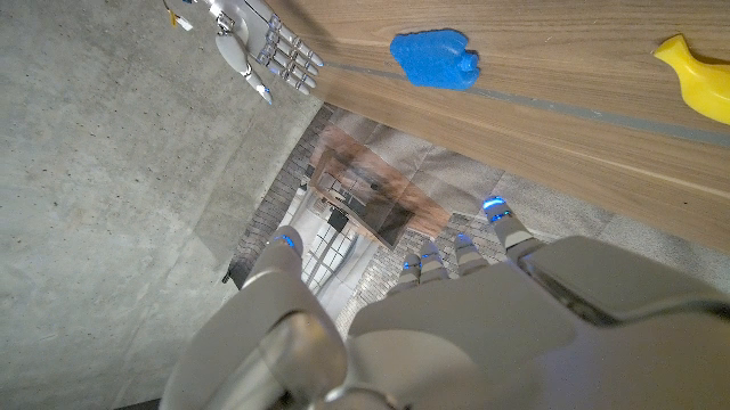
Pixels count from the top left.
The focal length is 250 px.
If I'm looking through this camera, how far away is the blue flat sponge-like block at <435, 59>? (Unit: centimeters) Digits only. 36.3
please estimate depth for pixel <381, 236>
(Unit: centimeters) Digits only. 77.6
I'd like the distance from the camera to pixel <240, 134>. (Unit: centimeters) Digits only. 98.9
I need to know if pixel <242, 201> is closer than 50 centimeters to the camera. no
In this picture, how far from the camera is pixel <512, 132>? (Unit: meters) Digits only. 0.452
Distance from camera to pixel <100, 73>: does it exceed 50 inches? no
